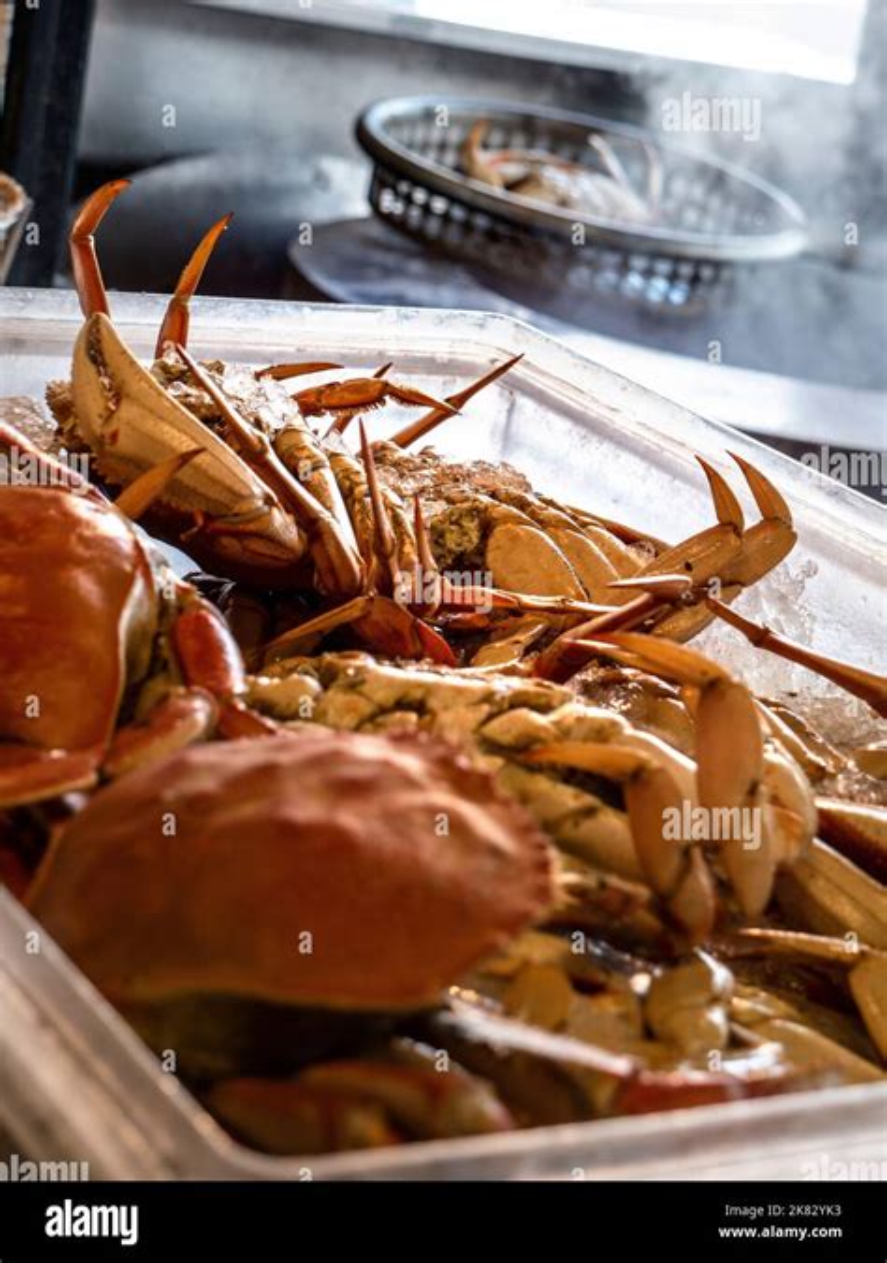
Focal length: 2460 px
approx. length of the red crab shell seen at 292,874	15.1 cm
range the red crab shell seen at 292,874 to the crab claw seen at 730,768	18.4 cm
